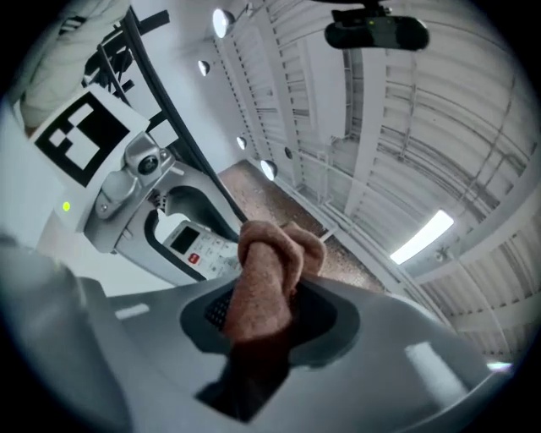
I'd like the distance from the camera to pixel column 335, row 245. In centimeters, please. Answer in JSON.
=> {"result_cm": 266.7}
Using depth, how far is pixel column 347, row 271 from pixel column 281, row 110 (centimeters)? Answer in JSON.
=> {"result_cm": 366.1}
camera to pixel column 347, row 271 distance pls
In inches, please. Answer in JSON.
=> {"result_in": 89.0}
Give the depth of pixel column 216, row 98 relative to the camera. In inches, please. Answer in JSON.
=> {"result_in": 153.6}
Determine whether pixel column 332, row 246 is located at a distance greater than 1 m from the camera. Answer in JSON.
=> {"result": true}
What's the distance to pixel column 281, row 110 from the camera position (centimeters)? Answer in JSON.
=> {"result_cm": 232.5}
